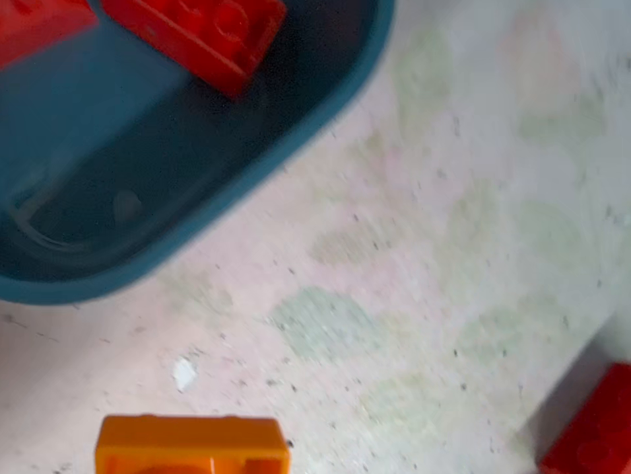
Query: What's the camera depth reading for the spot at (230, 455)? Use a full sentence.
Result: The estimated depth of the spot at (230, 455) from the camera is 2.5 in.
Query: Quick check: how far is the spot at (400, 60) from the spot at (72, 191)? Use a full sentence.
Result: The segment joining the spot at (400, 60) and the spot at (72, 191) has a length of 6.2 in.
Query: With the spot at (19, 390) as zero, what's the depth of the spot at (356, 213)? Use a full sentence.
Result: The depth offset of the spot at (356, 213) relative to the spot at (19, 390) is 2.8 in.
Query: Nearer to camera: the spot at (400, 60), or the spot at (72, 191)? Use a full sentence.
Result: Between the spot at (400, 60) and the spot at (72, 191), the one more in the foreground is the spot at (72, 191).
